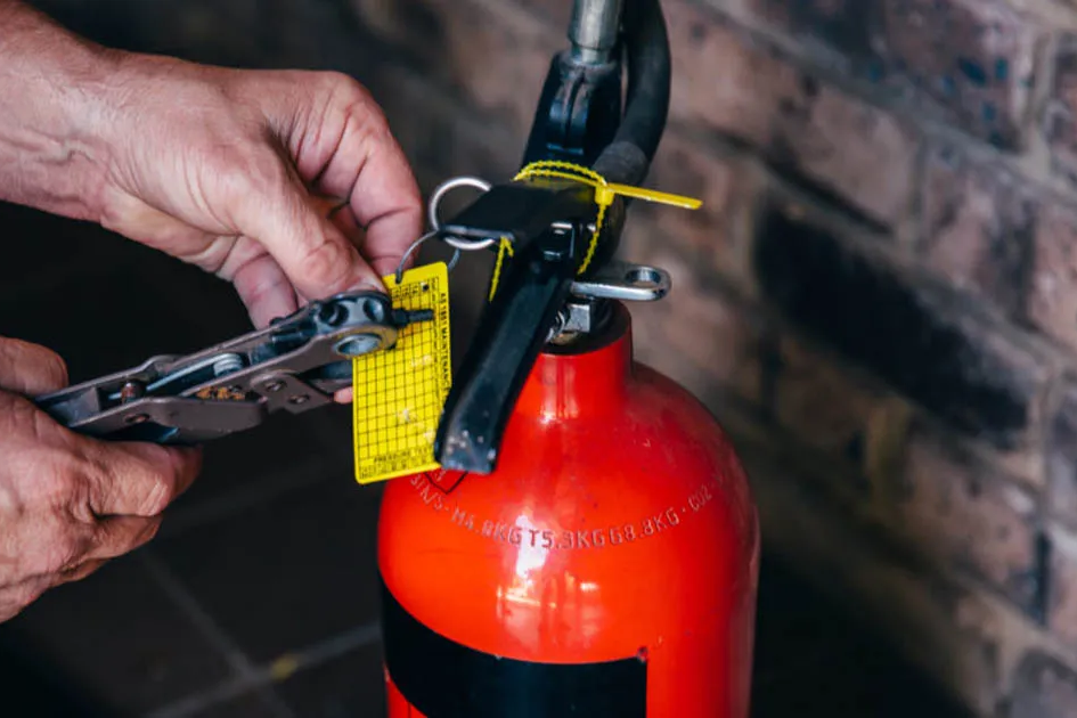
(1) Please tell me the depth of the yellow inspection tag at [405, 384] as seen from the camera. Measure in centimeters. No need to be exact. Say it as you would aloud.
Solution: Eighty-five centimetres.
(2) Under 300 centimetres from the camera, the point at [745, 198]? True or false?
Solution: True.
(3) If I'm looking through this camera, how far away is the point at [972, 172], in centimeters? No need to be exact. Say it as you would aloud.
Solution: One hundred nine centimetres.
